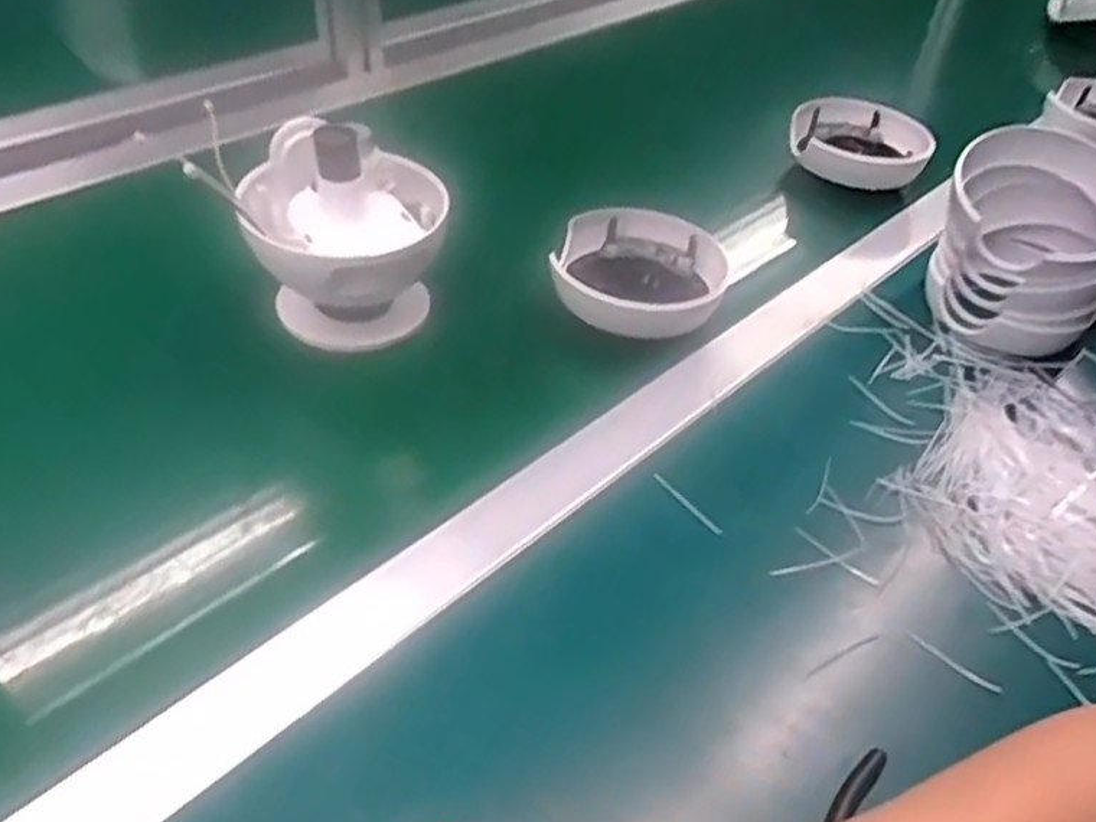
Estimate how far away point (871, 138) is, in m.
0.769
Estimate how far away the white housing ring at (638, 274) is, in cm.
61.3
